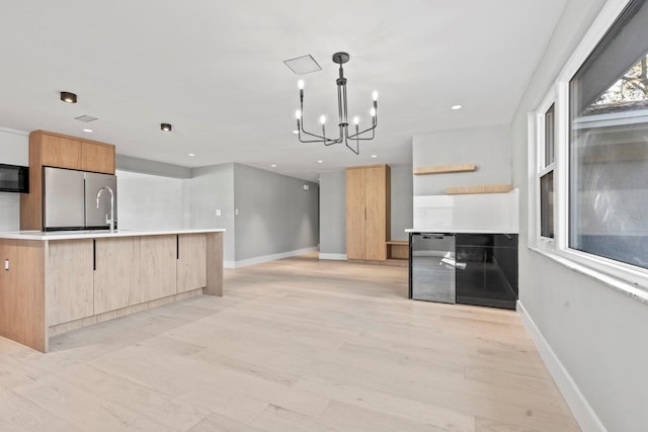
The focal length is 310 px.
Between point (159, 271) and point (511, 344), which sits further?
point (159, 271)

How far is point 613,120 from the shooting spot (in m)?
1.44

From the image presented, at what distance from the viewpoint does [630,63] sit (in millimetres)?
1306

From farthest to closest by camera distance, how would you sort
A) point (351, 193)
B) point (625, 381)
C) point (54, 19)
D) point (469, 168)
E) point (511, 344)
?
point (351, 193), point (469, 168), point (511, 344), point (54, 19), point (625, 381)

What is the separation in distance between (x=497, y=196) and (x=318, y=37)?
3.30 m

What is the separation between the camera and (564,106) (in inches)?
81.8

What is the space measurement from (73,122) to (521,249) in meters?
5.71

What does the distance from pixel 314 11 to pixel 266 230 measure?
251 inches

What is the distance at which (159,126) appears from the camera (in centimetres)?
437

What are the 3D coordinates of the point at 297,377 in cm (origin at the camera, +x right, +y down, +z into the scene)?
(-17, 105, 202)

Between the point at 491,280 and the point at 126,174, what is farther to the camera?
the point at 126,174

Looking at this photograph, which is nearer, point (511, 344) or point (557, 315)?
point (557, 315)

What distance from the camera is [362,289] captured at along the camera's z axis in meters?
4.61

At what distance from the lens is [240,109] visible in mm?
3721

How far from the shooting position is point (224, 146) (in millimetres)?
5488

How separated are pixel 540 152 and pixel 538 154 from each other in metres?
0.02

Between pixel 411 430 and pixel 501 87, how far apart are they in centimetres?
310

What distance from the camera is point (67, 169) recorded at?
4.71m

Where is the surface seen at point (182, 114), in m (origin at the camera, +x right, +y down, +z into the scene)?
(-1.75, -1.26, 3.88)

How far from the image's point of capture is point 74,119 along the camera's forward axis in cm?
401

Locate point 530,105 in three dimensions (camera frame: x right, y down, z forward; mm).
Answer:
(1942, -1040, 2941)

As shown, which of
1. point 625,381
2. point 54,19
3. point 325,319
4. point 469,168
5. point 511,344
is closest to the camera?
point 625,381

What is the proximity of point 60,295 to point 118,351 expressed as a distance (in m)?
0.85
